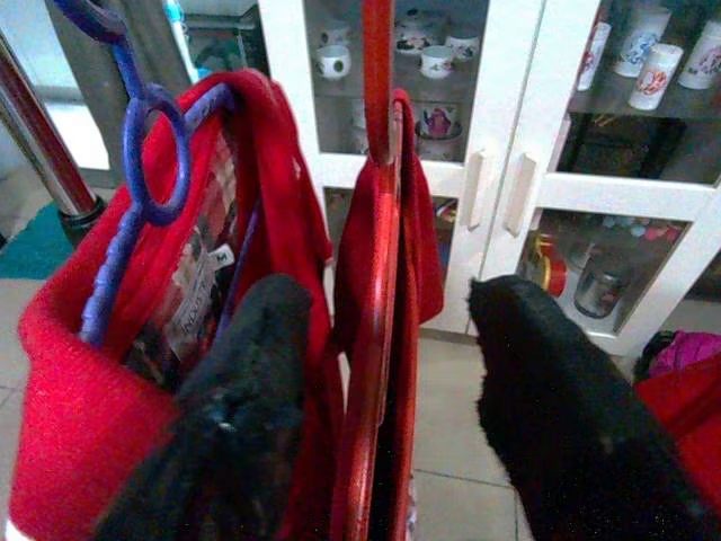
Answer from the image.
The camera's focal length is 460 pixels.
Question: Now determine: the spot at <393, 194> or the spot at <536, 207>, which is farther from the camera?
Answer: the spot at <536, 207>

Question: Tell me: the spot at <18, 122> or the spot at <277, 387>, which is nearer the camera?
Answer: the spot at <277, 387>

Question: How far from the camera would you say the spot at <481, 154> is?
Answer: 691 mm

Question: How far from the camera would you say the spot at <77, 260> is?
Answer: 119 mm

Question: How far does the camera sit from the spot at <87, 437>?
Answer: 89 mm

